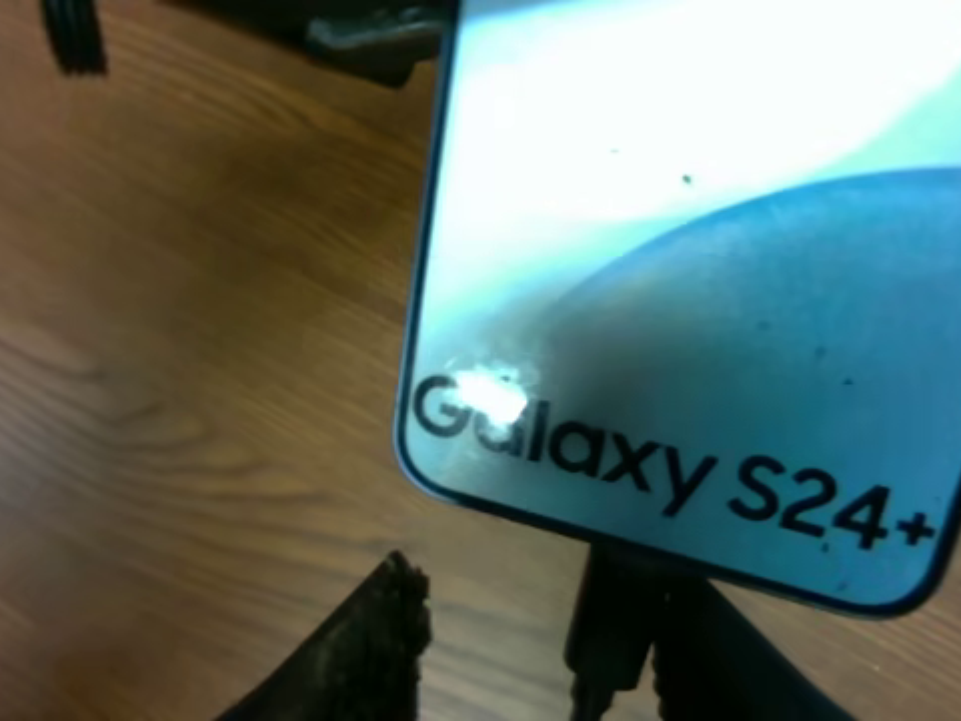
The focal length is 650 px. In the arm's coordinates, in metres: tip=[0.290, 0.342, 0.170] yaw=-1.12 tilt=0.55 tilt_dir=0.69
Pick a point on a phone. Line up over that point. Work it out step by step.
Phone: at (755, 189)
Spot straight below the gripper: (616, 488)
Gap right in the image ≈ 0.026 m
Gap up in the image ≈ 0.051 m
Image right, in the arm's axes = (cos(yaw), sin(yaw)) = (cos(-1.12), sin(-1.12)) = (0.436, -0.900)
Image up, in the arm's axes = (-sin(yaw), cos(yaw)) = (0.900, 0.436)
Move = gap right × image right + gap up × image up = 0.026 × (0.436, -0.900) + 0.051 × (0.900, 0.436) = (0.057, -0.001) m
Target = tip + move = (0.290, 0.342) + (0.057, -0.001) = (0.347, 0.341) m
Length of the move = √(0.057² + (-0.001)²) = 0.057 m
Lined up before the move (within 0.02 m)? 0.057 ≥ 0.02, so no
